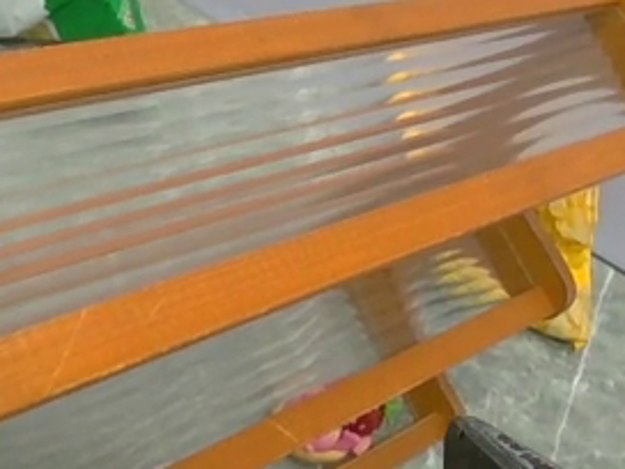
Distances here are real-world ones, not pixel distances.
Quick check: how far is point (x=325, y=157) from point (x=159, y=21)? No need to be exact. Around 45 cm
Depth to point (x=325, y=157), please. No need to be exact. Around 33 cm
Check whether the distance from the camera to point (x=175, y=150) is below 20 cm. No
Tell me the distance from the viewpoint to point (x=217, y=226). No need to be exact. Around 30 cm
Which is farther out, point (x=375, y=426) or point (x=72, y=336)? Point (x=375, y=426)
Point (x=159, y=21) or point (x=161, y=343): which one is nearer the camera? Point (x=161, y=343)
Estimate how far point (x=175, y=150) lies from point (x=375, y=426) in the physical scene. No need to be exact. Around 35 cm
